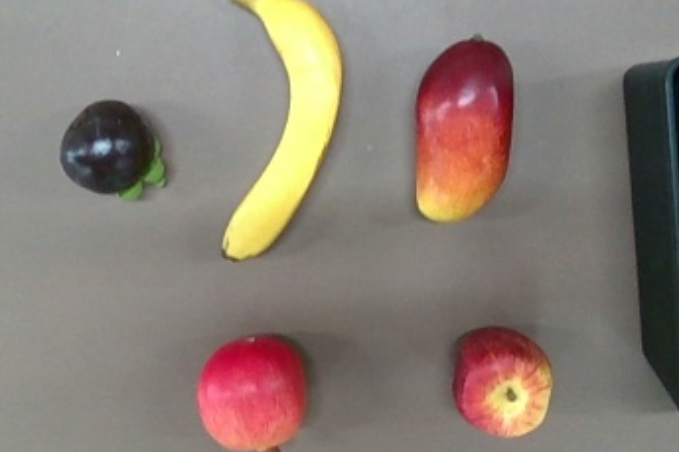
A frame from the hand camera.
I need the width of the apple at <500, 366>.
2.6 inches

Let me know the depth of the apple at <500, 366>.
19.9 inches

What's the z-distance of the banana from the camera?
19.5 inches

